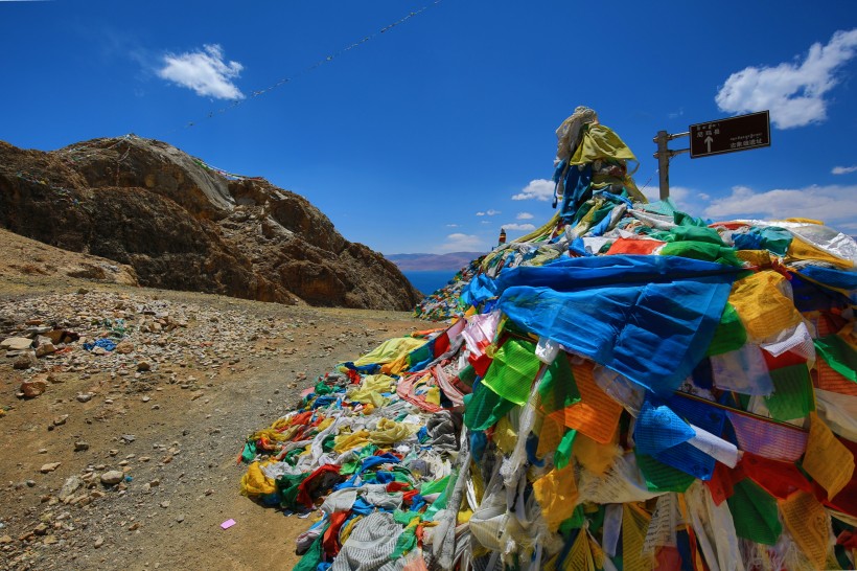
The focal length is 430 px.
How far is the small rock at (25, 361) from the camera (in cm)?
614.6
